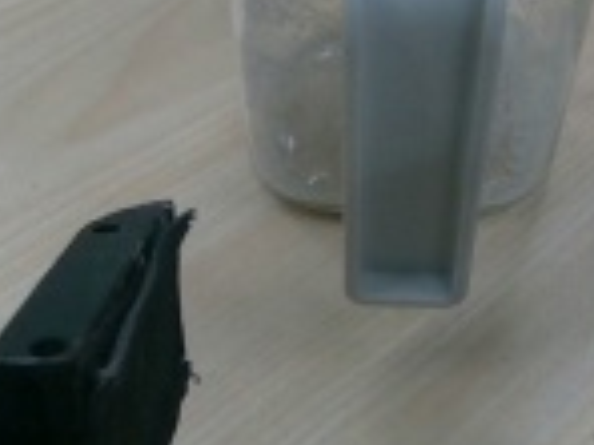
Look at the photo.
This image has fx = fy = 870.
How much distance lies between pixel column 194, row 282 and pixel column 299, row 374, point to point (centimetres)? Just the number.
3.2

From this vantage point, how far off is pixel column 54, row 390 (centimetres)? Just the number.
7.0

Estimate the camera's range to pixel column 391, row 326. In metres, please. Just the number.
0.182

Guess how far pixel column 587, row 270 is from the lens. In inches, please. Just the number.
7.5

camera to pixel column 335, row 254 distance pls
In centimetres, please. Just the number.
19.4

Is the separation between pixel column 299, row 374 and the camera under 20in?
yes

